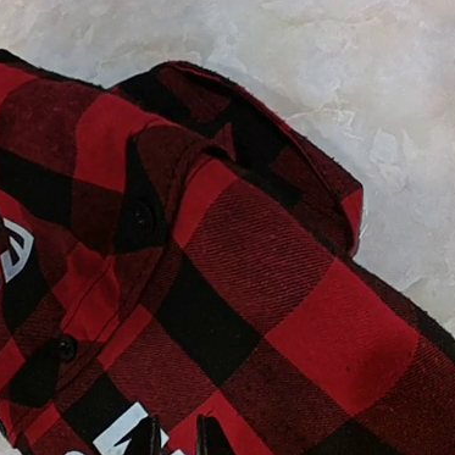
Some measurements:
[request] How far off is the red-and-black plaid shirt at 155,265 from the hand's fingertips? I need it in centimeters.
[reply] 7.0 cm.
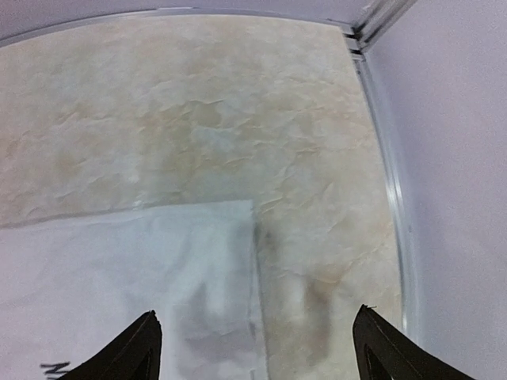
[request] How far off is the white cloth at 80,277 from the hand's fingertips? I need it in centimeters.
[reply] 17.7 cm.
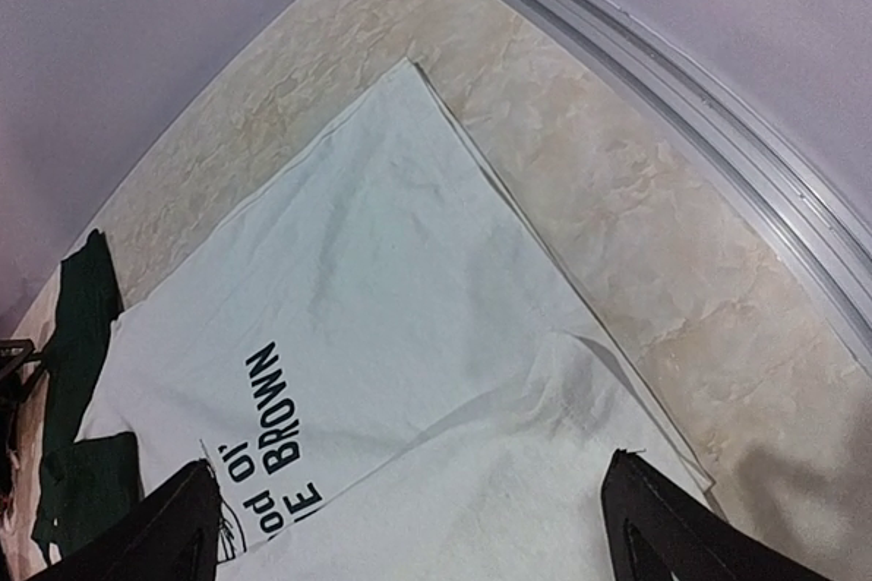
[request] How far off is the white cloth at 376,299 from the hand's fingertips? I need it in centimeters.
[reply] 20.1 cm.
